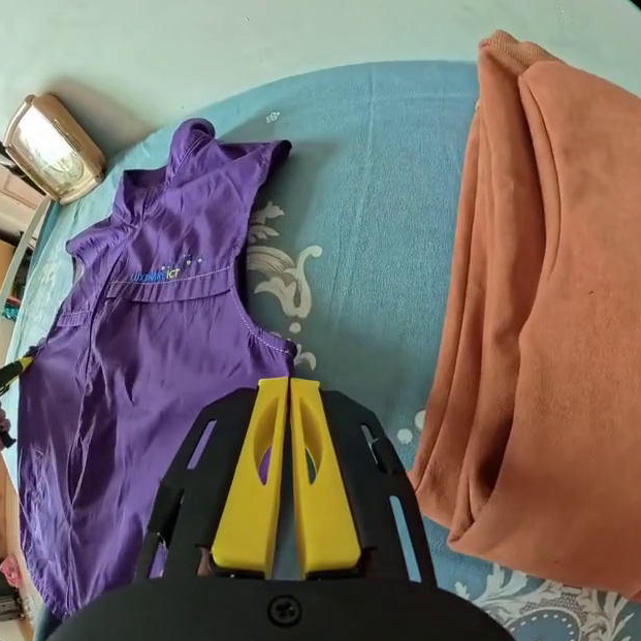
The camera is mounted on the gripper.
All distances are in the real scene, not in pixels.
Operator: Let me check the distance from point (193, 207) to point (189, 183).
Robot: about 1.9 in
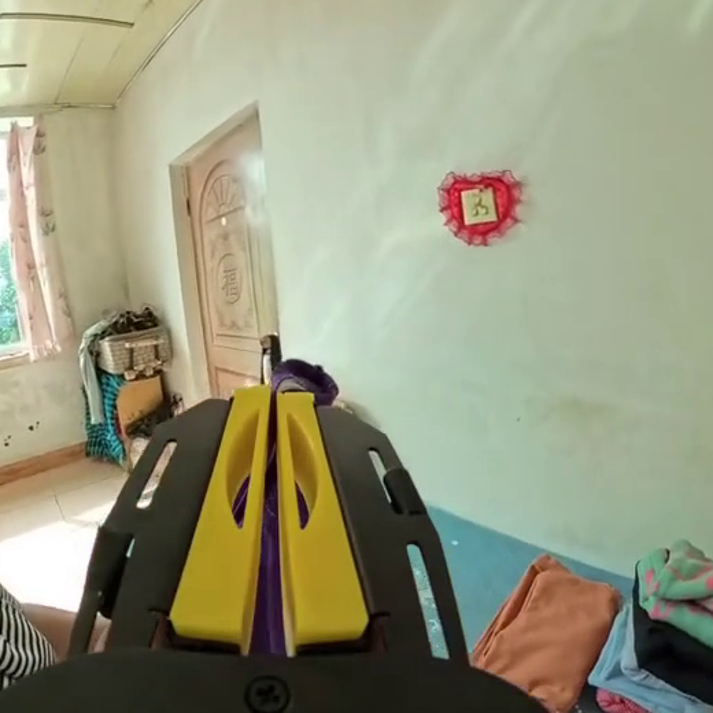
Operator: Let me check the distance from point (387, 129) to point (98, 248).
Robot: about 124.6 in
